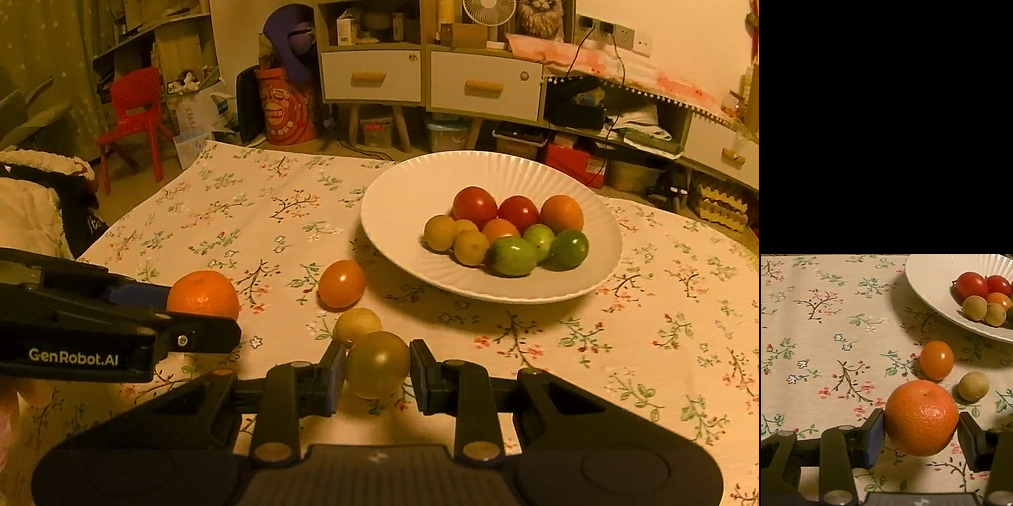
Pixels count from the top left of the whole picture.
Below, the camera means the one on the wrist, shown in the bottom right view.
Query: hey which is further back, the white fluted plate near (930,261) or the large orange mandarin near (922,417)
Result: white fluted plate
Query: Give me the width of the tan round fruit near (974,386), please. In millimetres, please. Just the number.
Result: 25
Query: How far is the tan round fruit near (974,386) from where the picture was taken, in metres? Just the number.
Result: 0.22
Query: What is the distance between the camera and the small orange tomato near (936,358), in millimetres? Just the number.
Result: 234
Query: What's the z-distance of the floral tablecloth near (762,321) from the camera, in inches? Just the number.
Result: 10
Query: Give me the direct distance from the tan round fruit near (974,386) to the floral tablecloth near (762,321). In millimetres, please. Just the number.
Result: 211
